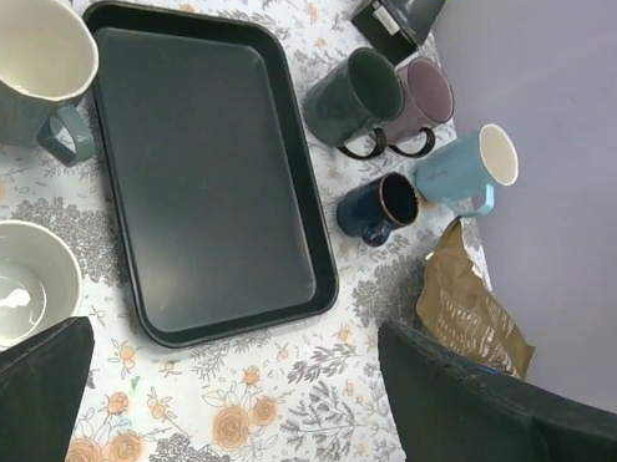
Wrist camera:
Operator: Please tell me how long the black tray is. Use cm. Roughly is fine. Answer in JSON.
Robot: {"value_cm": 34}
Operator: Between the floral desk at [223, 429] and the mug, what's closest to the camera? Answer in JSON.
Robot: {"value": "mug"}
